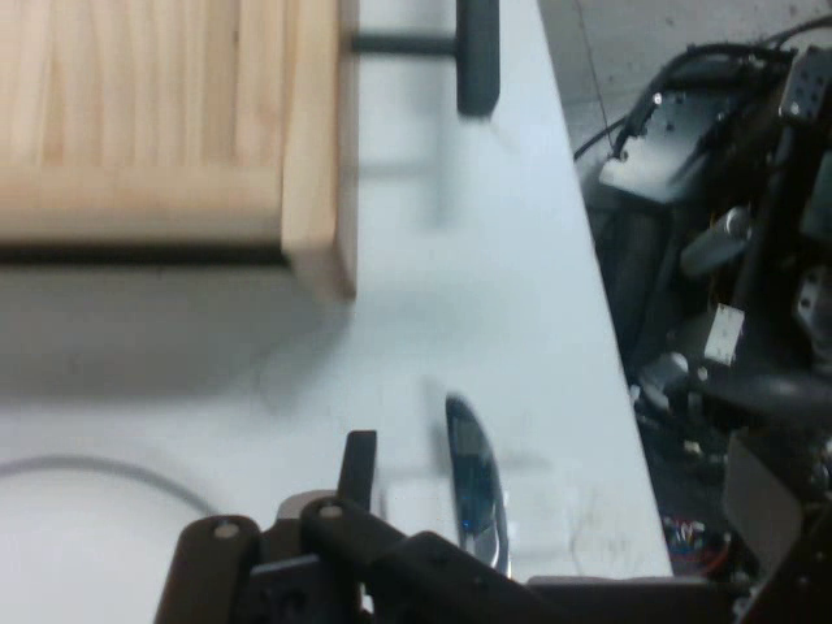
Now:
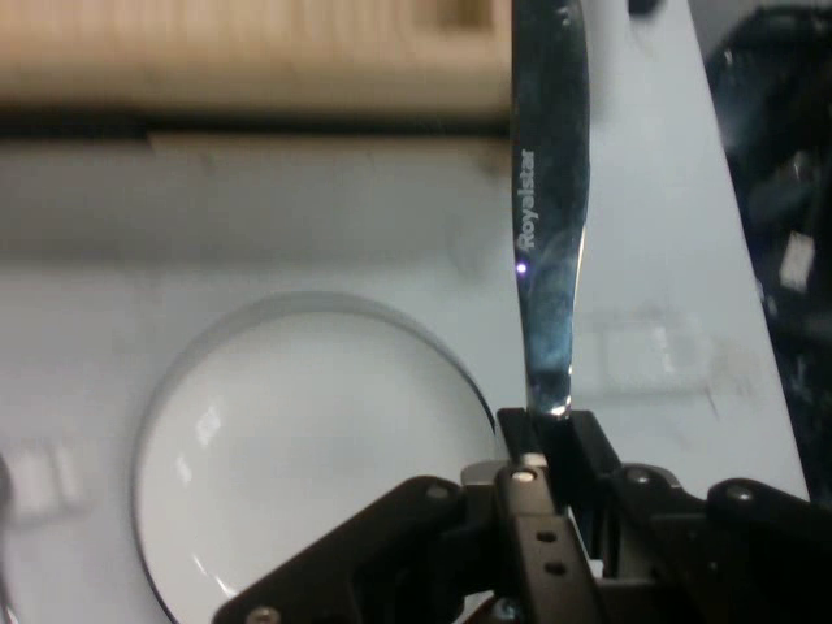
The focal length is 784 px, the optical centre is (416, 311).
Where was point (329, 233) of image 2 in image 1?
[101, 356]
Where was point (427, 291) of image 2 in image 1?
[225, 433]
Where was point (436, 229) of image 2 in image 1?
[240, 350]
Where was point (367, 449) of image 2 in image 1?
out of view
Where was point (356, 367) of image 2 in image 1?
[127, 536]
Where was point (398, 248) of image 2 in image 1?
[190, 376]
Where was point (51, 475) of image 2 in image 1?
out of view
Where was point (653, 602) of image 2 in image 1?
on the gripper
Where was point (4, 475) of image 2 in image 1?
out of view
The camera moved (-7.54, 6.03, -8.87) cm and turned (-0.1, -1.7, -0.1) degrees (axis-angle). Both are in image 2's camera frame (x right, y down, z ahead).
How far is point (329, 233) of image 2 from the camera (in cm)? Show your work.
Match in image 1: (101, 356)
Lens distortion: small
With the camera's turn undone = (101, 356) rotated by (0.1, 1.7, 0.1) degrees = (128, 354)
Disparity in x = 128 - 329 = -201 px
Pixels from centre = 128 - 416 = -288 px
Depth = (focal length * move right - pixels from centre * move ahead) / disparity = (784 * (-7.54) - (-288) * (-8.87)) / (-201) = (-5911.36 - 2554.56) / (-201) = -8465.92 / (-201) = 42.1 cm
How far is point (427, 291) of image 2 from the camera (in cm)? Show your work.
Match in image 1: (225, 433)
Lens distortion: small
With the camera's turn undone = (225, 433) rotated by (0.1, 1.7, 0.1) degrees = (249, 430)
Disparity in x = 249 - 427 = -178 px
Pixels from centre = 249 - 416 = -167 px
Depth = (focal length * move right - pixels from centre * move ahead) / disparity = (784 * (-7.54) - (-167) * (-8.87)) / (-178) = (-5911.36 - 1481.29) / (-178) = -7392.65 / (-178) = 41.5 cm
